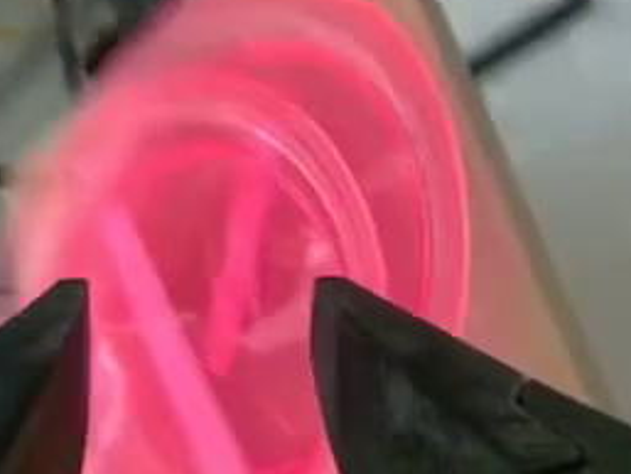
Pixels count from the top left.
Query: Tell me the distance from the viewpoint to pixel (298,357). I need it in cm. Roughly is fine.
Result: 21 centimeters
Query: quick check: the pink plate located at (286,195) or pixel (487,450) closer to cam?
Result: pixel (487,450)
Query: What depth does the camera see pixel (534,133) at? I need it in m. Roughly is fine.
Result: 0.34 meters
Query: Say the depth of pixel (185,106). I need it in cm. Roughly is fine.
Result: 22 centimeters
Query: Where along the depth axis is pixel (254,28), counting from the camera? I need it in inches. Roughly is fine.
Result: 8 inches
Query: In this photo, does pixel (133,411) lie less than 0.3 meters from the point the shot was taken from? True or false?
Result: true
